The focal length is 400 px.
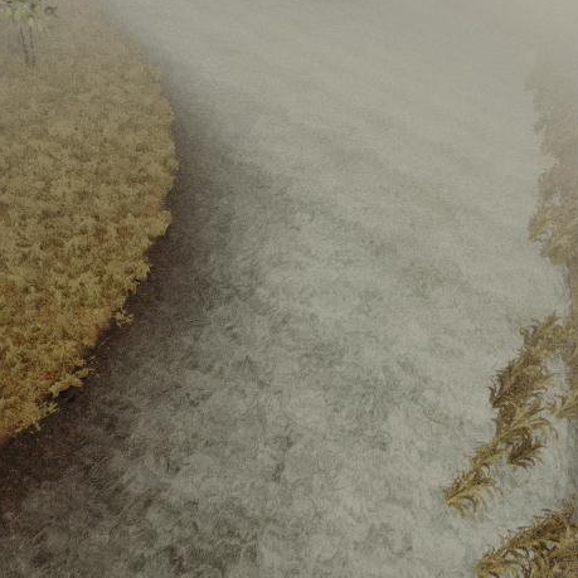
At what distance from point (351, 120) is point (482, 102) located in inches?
554

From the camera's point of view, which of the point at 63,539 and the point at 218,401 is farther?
the point at 218,401

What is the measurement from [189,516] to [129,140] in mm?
11359

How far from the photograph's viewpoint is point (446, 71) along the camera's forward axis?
30.9 metres

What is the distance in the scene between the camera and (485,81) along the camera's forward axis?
31556 millimetres

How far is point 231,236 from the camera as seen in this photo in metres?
12.4

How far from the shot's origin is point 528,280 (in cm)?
1472

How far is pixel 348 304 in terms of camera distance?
11.9 m

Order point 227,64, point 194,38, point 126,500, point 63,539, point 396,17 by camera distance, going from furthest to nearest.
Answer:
point 396,17 > point 194,38 > point 227,64 > point 126,500 > point 63,539

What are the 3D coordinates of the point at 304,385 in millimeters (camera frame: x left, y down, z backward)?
(-386, 2241, -9861)

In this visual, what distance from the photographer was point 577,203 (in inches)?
670

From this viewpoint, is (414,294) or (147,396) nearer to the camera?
(147,396)

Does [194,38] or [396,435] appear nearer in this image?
[396,435]

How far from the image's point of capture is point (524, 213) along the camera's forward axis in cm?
1807

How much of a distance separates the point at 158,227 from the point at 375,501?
8.43 meters

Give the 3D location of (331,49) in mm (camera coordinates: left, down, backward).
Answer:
(-3140, -17543, -27597)

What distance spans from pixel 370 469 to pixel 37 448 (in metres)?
6.42

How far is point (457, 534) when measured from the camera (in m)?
8.57

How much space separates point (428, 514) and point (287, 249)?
7.66m

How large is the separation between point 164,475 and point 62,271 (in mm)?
5486

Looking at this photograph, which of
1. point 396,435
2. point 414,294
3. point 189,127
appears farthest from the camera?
point 189,127

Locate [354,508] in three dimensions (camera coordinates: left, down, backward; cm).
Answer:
(-133, 428, -846)

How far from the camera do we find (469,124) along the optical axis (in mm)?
24169
